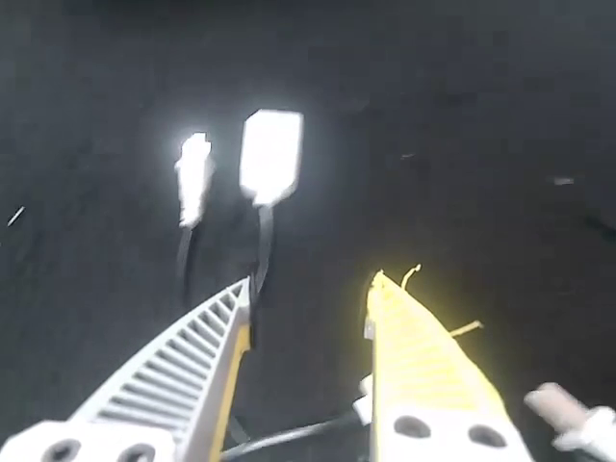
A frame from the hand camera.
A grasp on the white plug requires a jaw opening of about 21 mm.
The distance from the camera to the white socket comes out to 288 mm.
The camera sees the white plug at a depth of 283 mm.
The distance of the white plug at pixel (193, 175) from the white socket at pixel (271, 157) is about 52 mm.
